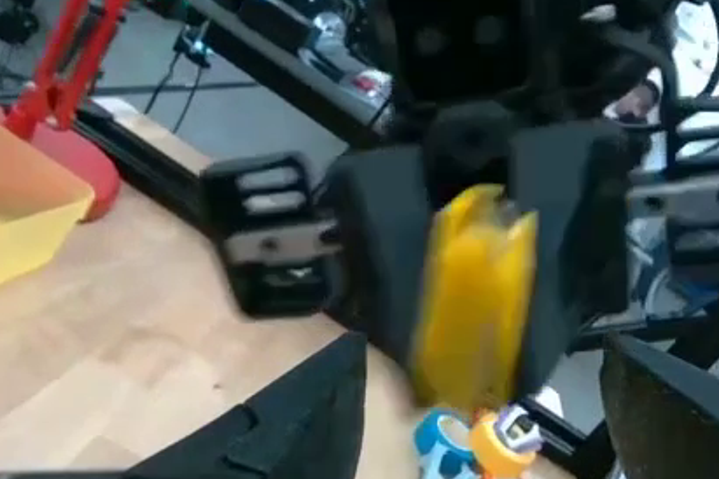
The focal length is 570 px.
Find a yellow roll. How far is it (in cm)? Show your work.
Position in the image: (502, 462)
Endpoints: (474, 426), (520, 472)
Span in pixels = sqrt((520 - 474)^2 + (472 - 426)^2) = 65 px
Physical span ≈ 5.8 cm
Distance from the camera = focal length * physical span / span in pixels = 570 * 5.8 / 65 = 50.9 cm
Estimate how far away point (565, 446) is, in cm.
66.6
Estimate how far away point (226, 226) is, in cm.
18.7
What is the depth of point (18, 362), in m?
0.354
